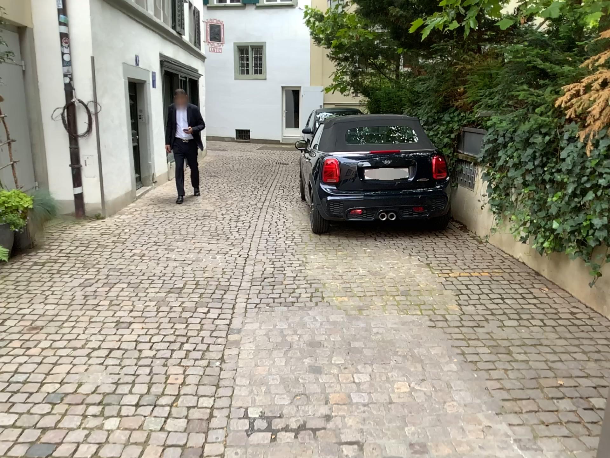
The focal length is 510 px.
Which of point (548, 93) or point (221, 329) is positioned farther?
point (548, 93)

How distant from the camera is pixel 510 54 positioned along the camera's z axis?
442 centimetres

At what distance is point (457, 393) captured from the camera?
9.00 ft

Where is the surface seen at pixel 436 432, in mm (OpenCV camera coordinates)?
(649, 965, 2412)

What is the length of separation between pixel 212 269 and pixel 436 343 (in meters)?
2.37

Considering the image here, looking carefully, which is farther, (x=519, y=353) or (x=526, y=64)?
(x=526, y=64)

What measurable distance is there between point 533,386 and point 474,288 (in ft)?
5.22

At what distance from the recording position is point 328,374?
2953mm

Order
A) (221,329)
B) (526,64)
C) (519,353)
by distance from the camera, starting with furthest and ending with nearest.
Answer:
(526,64) > (221,329) > (519,353)

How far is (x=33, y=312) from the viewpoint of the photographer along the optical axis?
3.75 m

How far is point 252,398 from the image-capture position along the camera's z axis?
271cm

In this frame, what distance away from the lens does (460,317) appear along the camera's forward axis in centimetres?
376

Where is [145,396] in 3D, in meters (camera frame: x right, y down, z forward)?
(-0.83, 0.89, 2.70)

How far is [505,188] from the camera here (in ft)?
15.3

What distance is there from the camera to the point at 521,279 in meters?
4.58

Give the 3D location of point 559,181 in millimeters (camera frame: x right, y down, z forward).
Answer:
(2039, -376, 3965)

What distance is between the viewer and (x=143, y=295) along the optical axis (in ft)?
13.6

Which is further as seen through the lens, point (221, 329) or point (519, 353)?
point (221, 329)

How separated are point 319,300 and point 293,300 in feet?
0.70

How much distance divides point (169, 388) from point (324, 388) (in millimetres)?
854

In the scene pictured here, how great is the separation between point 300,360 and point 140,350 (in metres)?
1.02

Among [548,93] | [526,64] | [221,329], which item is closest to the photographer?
[221,329]

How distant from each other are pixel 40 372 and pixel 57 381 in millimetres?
173
